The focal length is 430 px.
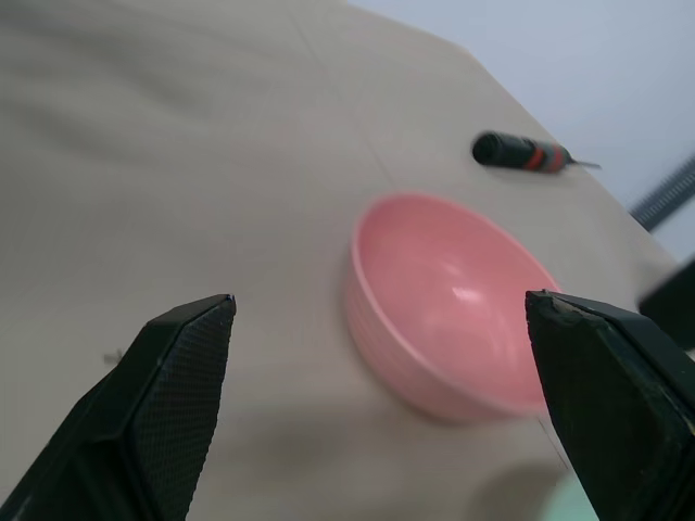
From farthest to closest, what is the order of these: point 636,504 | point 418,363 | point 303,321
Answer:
point 303,321, point 418,363, point 636,504

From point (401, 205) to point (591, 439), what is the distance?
200 millimetres

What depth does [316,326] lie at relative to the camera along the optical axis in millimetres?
231

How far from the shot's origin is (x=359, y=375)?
222 millimetres

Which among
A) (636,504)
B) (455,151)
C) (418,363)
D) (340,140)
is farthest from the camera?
(455,151)

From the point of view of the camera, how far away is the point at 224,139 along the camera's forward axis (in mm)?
306

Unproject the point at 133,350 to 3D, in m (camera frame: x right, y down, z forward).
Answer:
(-0.035, 0.015, 0.071)

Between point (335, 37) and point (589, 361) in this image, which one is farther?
point (335, 37)

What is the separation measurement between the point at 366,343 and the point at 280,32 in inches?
16.36

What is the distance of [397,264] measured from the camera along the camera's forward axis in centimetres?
27.5

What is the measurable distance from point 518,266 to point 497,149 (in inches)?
8.72

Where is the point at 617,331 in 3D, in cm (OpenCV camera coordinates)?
(4.6, 1.2, 7.0)

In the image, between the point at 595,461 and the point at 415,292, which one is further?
the point at 415,292

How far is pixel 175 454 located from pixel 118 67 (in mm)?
322

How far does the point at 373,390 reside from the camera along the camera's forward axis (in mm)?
219

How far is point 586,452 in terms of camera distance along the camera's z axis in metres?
0.073

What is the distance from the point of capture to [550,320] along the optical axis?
0.087 m

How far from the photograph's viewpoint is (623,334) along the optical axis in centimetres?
6.9

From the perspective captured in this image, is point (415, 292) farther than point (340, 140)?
No

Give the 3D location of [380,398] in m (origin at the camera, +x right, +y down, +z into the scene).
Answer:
(0.020, 0.071, 0.218)

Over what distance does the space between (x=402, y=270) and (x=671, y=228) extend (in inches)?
29.98

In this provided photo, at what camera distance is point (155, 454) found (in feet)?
0.205

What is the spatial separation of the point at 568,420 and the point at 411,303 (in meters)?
0.189
